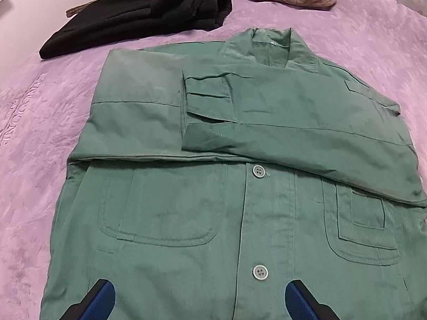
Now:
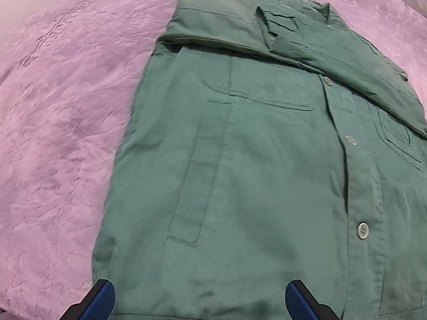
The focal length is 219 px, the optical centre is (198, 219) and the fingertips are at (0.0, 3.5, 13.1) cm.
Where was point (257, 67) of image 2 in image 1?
[158, 181]
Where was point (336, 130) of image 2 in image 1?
[237, 264]
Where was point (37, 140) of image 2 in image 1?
[2, 260]
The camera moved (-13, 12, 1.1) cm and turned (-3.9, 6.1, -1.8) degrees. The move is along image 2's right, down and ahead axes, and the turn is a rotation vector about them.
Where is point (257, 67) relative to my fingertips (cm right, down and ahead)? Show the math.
Match in image 1: (158, 181)
Lens distortion: too large to triangulate
Depth ≈ 19.7 cm
Right of the camera ≈ 6.7 cm
Down from the camera ≈ -17.2 cm
From the fingertips = (right, down, depth) − fingertips = (6.7, -17.2, 19.7) − (0.0, 3.5, 13.1) = (6.7, -20.7, 6.6) cm
If I closed now, would that point be between the fingertips? no
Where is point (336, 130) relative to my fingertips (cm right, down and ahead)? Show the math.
Match in image 1: (237, 264)
Lens distortion: too large to triangulate
Depth ≈ 18.0 cm
Right of the camera ≈ 14.3 cm
Down from the camera ≈ -9.2 cm
From the fingertips = (right, down, depth) − fingertips = (14.3, -9.2, 18.0) − (0.0, 3.5, 13.1) = (14.3, -12.7, 4.9) cm
If I closed now, would that point be between the fingertips? no
